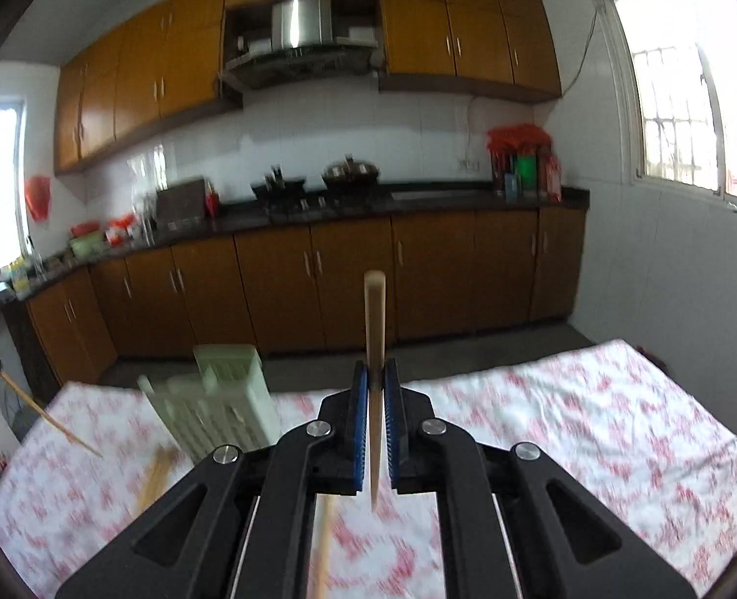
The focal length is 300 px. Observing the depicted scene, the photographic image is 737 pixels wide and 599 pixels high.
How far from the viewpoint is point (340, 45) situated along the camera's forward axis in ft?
3.610

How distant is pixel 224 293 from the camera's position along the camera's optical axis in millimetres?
1421

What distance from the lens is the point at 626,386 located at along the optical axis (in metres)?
0.351

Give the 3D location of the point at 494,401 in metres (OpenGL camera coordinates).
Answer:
(0.180, -0.148, -0.390)

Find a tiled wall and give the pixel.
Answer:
(670,279)

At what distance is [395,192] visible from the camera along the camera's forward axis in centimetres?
181.3

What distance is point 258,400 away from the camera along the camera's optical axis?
0.264m

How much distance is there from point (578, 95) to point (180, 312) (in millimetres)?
2619

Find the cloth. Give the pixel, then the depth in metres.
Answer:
(596,416), 0.316 metres

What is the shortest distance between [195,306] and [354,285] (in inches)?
34.29

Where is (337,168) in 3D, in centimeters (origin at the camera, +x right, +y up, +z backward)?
(-15.9, 66.6, -144.0)

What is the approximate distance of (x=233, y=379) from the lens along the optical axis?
0.295 m

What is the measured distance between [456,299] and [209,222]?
144.5 centimetres

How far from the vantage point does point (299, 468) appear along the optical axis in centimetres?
6.2

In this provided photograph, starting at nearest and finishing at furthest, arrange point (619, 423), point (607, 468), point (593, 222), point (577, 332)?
point (607, 468)
point (619, 423)
point (593, 222)
point (577, 332)

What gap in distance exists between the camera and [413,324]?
156.6cm

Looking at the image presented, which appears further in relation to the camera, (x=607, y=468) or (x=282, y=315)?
(x=282, y=315)

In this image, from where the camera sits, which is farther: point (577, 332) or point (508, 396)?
point (577, 332)

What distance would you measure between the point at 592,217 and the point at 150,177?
2.924 m
